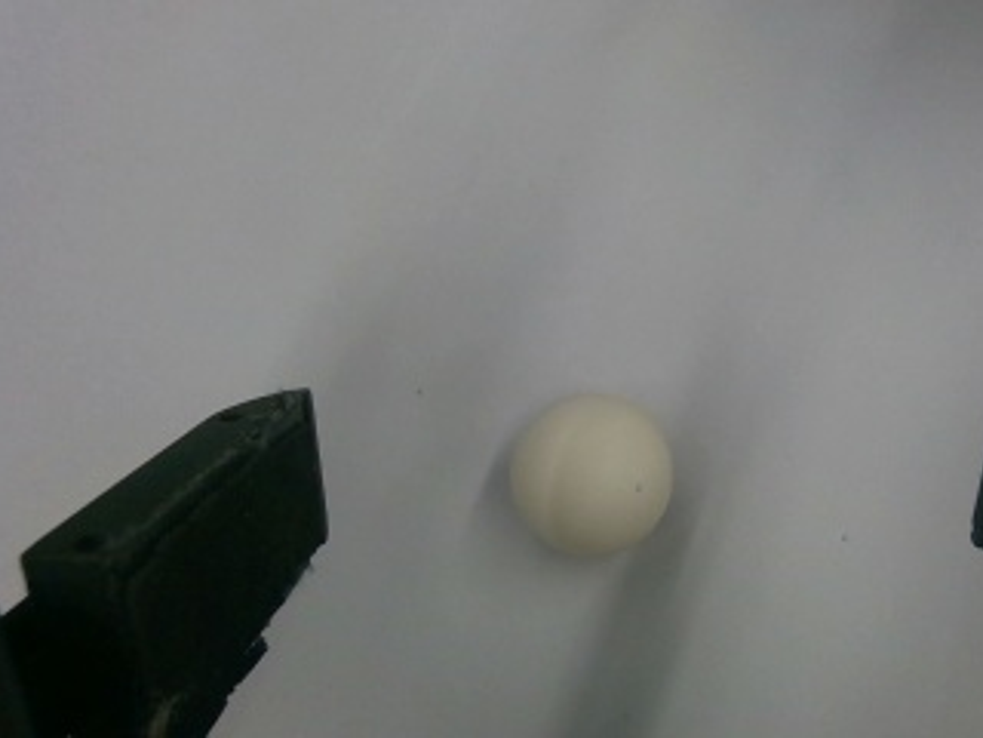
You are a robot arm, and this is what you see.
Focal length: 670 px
**Question:** The ball at (591, 472): how wide? (Unit: inches) Answer in JSON.
**Answer:** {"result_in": 1.5}

**Question:** Need depth of the ball at (591, 472) from the camera. (Unit: inches) Answer in JSON.
**Answer:** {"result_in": 5.8}

